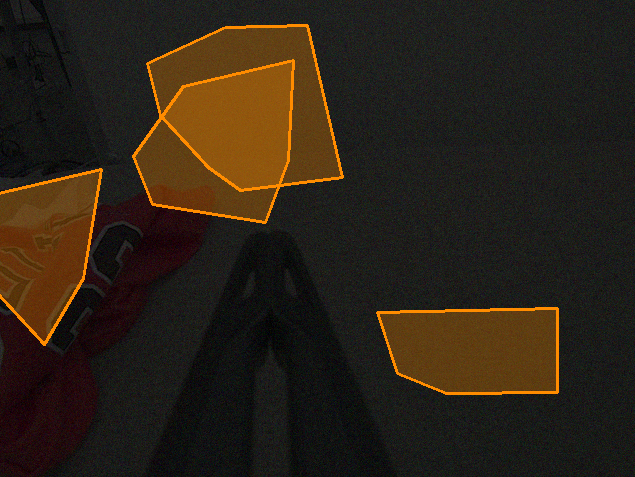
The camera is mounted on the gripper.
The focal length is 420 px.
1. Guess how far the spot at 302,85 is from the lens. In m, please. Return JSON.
{"result_m": 0.636}
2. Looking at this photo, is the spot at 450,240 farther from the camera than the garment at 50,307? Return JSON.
{"result": true}
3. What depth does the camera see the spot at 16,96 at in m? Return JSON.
{"result_m": 1.594}
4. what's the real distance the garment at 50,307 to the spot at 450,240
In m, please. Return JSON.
{"result_m": 0.277}
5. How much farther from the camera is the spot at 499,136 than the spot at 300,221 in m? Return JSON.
{"result_m": 0.360}
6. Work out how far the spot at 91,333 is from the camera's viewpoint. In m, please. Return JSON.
{"result_m": 0.240}
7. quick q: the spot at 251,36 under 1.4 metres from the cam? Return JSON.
{"result": true}
